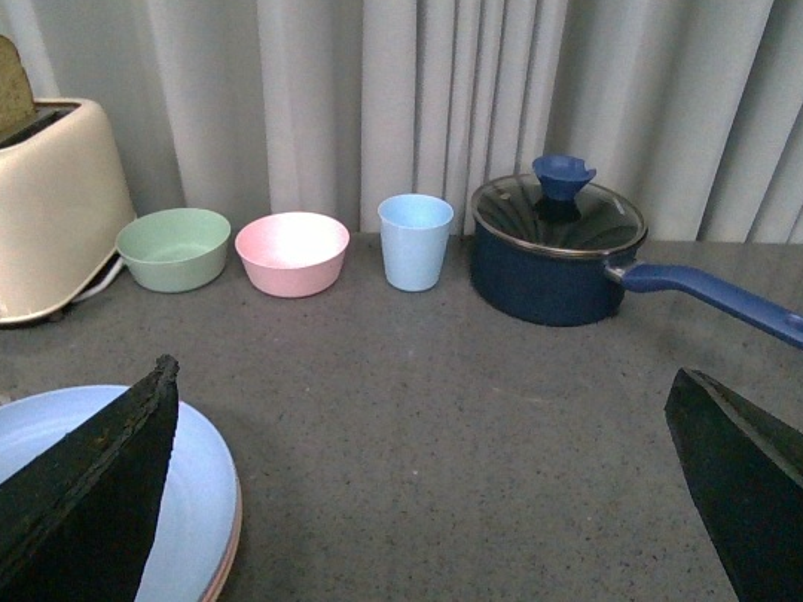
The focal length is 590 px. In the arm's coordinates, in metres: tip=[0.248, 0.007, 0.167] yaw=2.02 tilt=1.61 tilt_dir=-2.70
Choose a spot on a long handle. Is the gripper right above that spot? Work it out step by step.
Long handle: pixel (766, 315)
Going straight down, the gripper lands: below the image
Error right in the image ≈ 0.273 m
Error up in the image ≈ 0.275 m
Image right, in the arm's axes = (cos(yaw), sin(yaw)) = (cos(2.02), sin(2.02)) = (-0.434, 0.901)
Image up, in the arm's axes = (-sin(yaw), cos(yaw)) = (-0.901, -0.434)
Move = error right × image right + error up × image up = 0.273 × (-0.434, 0.901) + 0.275 × (-0.901, -0.434) = (-0.366, 0.127) m
New position = tip + move = (0.248, 0.007) + (-0.366, 0.127) = (-0.118, 0.134) m
Length of the move = √((-0.366)² + 0.127²) = 0.387 m
Lined up (within 0.02 m)? 0.387 ≥ 0.02, so no
